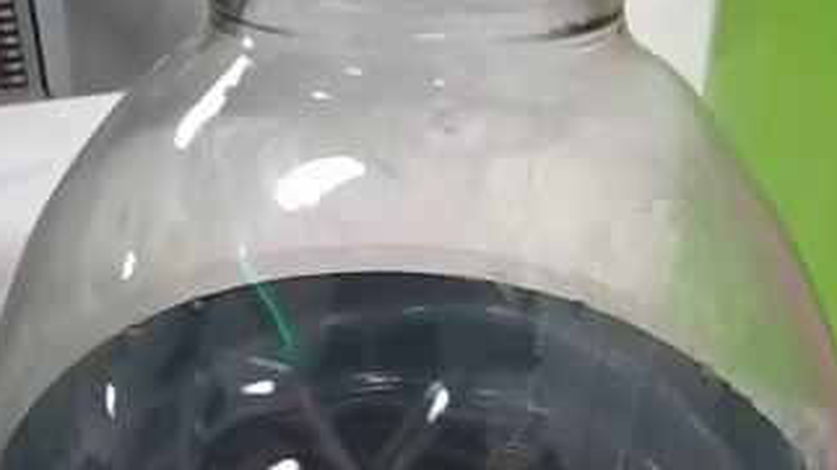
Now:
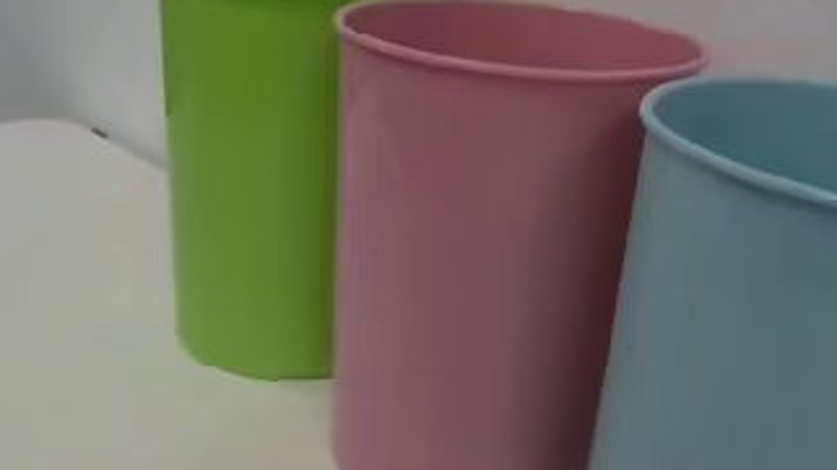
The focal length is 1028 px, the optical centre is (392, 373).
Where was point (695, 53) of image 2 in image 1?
out of view
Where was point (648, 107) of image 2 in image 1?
out of view
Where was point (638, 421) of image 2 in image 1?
out of view
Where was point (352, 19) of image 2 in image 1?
out of view
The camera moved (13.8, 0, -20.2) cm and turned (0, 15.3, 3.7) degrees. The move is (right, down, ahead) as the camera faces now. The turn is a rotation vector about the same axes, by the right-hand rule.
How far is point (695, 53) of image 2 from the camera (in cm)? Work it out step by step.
Match in image 1: out of view, so can't triangulate
Estimated depth ≈ 45.8 cm
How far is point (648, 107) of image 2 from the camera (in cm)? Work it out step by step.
Match in image 1: out of view, so can't triangulate
Estimated depth ≈ 34.4 cm
